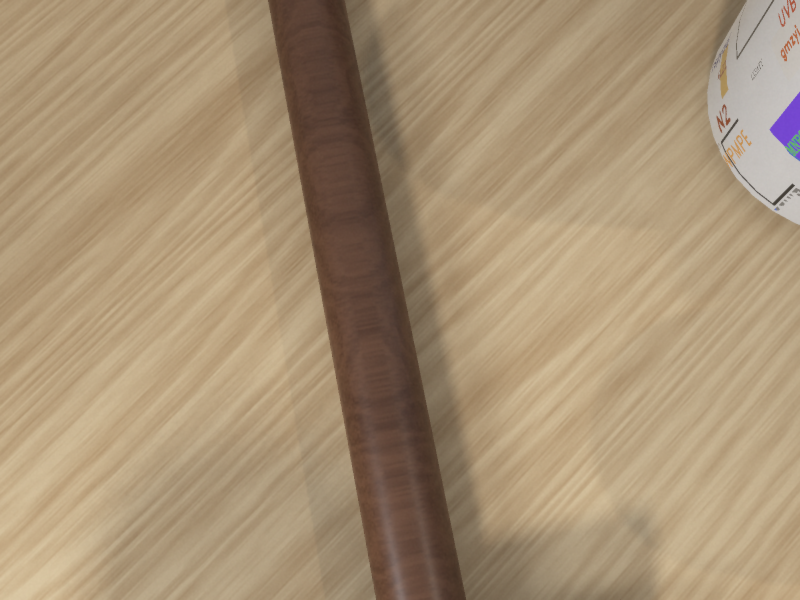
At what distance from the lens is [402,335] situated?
288 mm

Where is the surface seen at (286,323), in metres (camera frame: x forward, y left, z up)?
(0.312, 0.036, -0.007)

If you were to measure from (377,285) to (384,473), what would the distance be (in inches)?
2.16

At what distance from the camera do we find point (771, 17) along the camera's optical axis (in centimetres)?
26.1

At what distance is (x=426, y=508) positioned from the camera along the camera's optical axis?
0.273 metres

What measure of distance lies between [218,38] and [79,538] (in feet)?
0.561

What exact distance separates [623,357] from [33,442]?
0.608 feet

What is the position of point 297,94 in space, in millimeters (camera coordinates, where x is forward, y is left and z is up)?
(307, 32, 64)

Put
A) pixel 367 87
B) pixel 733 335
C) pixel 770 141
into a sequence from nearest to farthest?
pixel 770 141 < pixel 733 335 < pixel 367 87

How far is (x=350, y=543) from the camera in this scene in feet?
0.965

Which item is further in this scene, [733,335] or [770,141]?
[733,335]

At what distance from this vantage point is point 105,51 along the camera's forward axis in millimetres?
338

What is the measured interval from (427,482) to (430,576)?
26mm

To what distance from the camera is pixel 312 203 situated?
0.300m

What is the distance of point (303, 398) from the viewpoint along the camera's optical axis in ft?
1.003

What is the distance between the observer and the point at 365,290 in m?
0.288

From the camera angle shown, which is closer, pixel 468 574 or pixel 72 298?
pixel 468 574

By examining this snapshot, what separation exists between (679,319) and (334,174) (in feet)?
0.384

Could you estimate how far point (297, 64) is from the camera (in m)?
0.308

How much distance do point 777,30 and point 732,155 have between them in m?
0.057

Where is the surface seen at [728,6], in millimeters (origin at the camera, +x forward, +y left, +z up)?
(336, -112, 100)

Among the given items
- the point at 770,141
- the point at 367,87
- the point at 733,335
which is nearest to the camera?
the point at 770,141
